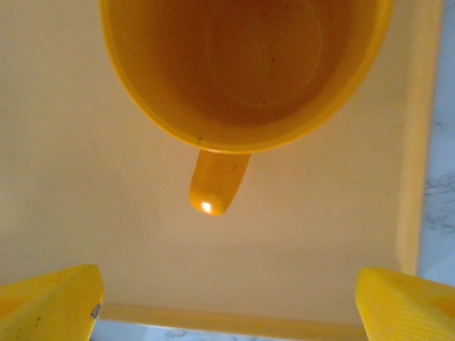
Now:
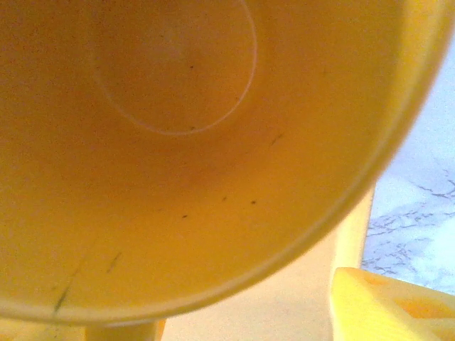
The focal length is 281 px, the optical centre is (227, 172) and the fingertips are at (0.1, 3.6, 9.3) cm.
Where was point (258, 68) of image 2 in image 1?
[318, 65]
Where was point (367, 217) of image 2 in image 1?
[425, 177]
